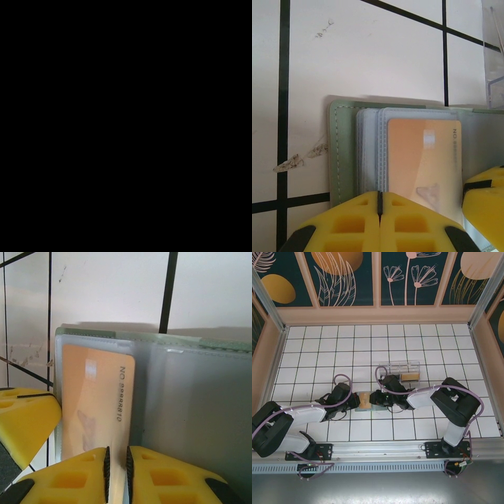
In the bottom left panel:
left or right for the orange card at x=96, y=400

Easy: left.

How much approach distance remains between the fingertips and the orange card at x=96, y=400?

0.021 m in the pointing direction.

